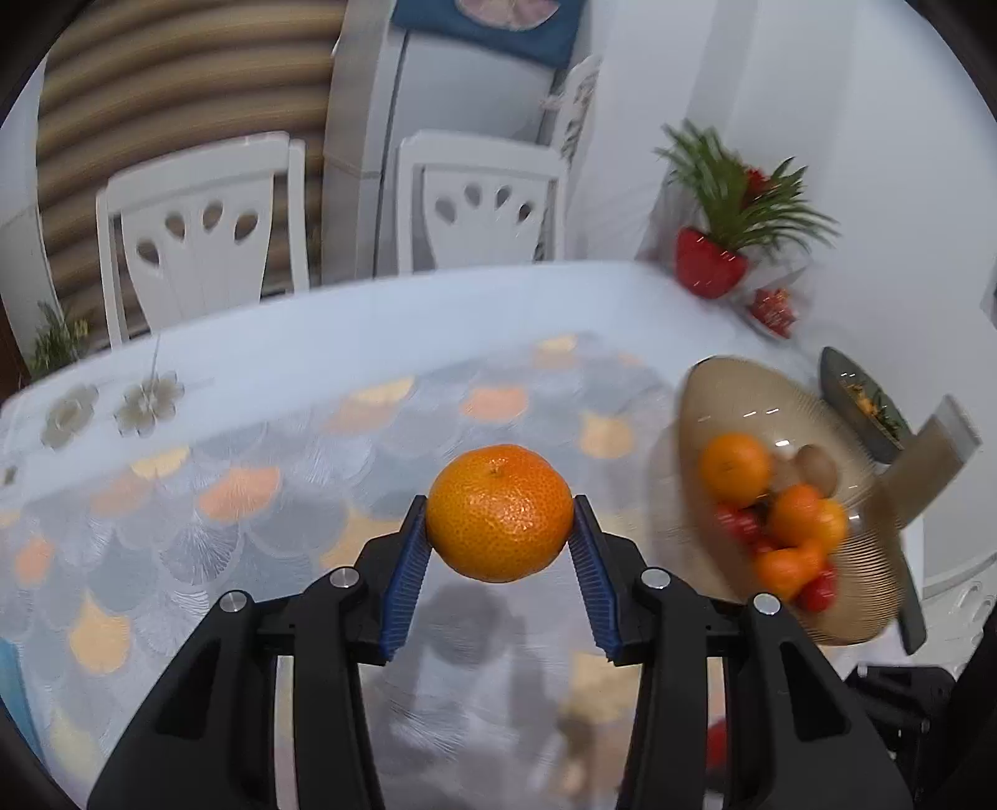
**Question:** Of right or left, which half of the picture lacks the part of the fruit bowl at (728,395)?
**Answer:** left

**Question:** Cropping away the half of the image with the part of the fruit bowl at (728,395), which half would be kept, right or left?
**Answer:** left

